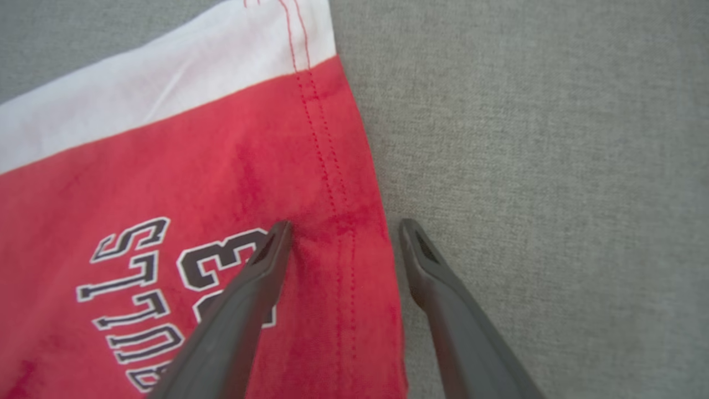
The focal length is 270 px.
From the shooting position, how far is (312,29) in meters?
0.114

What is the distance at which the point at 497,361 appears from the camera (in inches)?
2.30

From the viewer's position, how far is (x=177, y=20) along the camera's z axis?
12.3cm

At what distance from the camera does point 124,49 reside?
0.410 feet

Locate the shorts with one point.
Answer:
(167, 183)

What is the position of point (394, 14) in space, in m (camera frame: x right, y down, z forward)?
(0.016, -0.086, 0.111)

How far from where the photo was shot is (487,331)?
0.215 ft

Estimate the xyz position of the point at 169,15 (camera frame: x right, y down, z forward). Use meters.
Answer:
(-0.089, -0.098, 0.124)

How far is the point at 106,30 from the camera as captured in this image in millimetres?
129

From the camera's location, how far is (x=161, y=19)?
0.409 feet

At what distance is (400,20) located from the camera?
11.0cm
